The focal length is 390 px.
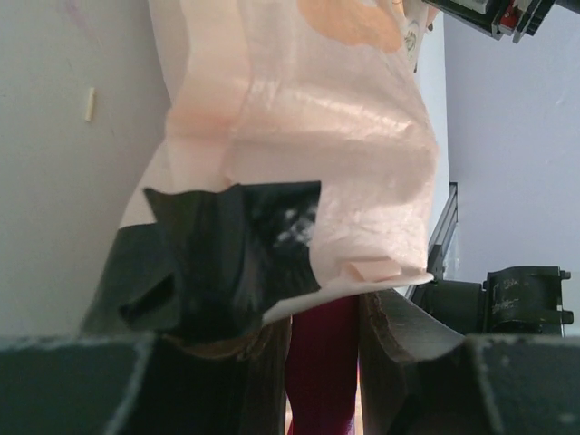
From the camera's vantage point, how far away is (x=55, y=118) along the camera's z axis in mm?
100

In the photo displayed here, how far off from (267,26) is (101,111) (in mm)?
50

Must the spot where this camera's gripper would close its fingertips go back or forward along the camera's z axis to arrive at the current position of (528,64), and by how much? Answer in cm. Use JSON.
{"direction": "forward", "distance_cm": 40.7}

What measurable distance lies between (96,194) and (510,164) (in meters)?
0.68

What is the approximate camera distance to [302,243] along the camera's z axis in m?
0.09

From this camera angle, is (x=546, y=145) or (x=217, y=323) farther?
(x=546, y=145)

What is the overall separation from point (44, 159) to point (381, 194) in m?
0.08

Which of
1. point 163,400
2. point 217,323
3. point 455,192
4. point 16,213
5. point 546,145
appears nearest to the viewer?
point 163,400

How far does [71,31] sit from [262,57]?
48mm

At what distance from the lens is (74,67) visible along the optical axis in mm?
103

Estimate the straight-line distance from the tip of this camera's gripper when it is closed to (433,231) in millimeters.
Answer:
420

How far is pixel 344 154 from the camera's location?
9.6 cm

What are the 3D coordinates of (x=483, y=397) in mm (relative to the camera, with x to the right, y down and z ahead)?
(17, 16, 32)

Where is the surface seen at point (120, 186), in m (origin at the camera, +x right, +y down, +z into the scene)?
(-0.047, -0.009, 0.115)

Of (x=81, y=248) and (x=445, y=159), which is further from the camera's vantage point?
(x=445, y=159)

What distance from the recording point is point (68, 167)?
0.10 meters

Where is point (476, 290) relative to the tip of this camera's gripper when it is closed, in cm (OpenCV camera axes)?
(19.1, 6.2, 26.0)

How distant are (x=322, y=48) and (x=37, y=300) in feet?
0.31

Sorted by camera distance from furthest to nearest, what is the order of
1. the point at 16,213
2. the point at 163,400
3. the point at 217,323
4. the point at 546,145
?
the point at 546,145, the point at 16,213, the point at 217,323, the point at 163,400

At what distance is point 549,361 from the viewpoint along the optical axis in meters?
0.03

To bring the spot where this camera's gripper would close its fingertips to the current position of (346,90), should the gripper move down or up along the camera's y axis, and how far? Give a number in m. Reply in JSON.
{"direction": "up", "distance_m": 0.052}

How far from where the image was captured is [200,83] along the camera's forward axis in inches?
3.73

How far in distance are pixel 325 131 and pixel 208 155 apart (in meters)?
0.03

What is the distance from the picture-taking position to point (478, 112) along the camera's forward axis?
61.9 centimetres

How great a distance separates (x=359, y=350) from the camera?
11.4 centimetres

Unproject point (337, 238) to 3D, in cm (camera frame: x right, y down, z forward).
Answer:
(1.1, 0.5, 9.1)

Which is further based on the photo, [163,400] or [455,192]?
[455,192]
